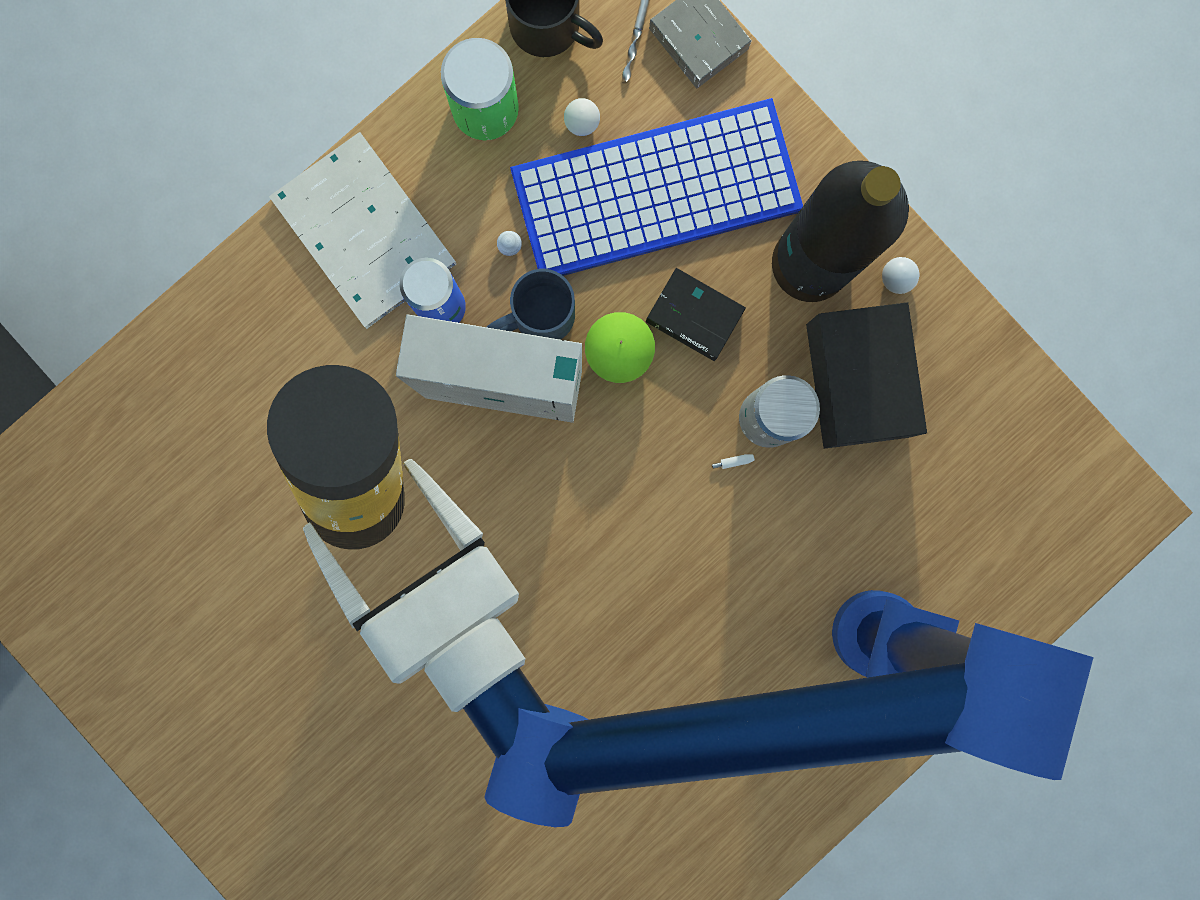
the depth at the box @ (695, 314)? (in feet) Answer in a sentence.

Judging by eye, the box @ (695, 314) is 4.1 feet from the camera.

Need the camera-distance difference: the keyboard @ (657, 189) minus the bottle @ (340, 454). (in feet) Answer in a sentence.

Seen from the camera, the keyboard @ (657, 189) lies further off than the bottle @ (340, 454) by about 1.6 feet.

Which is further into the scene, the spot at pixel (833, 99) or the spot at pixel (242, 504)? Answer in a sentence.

Checking the spot at pixel (833, 99) against the spot at pixel (242, 504), the farther from the camera turns out to be the spot at pixel (833, 99).

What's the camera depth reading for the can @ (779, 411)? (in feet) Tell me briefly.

The can @ (779, 411) lies at roughly 3.8 feet from the camera.

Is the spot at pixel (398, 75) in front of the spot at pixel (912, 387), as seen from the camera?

no

